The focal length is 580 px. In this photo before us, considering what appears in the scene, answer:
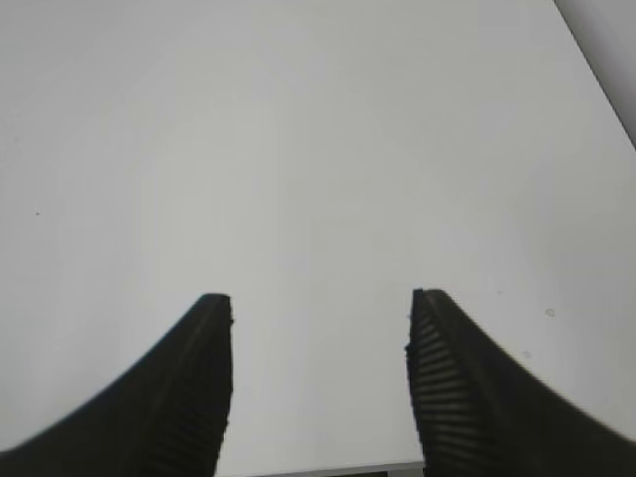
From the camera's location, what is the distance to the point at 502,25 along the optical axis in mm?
531

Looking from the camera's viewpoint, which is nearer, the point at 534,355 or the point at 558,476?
the point at 558,476

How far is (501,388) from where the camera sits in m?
0.083

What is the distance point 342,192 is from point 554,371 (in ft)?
0.596

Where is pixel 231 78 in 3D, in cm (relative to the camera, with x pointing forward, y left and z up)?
(49.0, 7.3, 13.6)

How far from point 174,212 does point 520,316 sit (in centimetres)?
24.2

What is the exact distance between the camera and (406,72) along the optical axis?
1.625 ft

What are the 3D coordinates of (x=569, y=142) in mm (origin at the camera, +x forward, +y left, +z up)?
(451, -197, 75)

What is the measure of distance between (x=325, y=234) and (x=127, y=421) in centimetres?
32.7

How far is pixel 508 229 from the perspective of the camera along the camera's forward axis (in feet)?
1.329

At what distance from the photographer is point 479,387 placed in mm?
83

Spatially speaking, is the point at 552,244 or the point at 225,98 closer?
the point at 552,244

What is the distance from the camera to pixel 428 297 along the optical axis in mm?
114

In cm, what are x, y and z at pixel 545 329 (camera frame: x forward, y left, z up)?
(36.4, -14.2, -5.7)

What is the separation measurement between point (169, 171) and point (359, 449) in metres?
0.238

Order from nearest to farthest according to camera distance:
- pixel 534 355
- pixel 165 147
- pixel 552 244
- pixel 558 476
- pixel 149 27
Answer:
1. pixel 558 476
2. pixel 534 355
3. pixel 552 244
4. pixel 165 147
5. pixel 149 27

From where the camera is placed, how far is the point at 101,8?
54.0cm

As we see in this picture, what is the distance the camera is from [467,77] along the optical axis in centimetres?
49.2

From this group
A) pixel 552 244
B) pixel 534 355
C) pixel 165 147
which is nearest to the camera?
pixel 534 355

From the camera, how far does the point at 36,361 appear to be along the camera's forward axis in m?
0.348

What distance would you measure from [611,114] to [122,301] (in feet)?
1.309

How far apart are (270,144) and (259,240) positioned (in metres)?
0.089
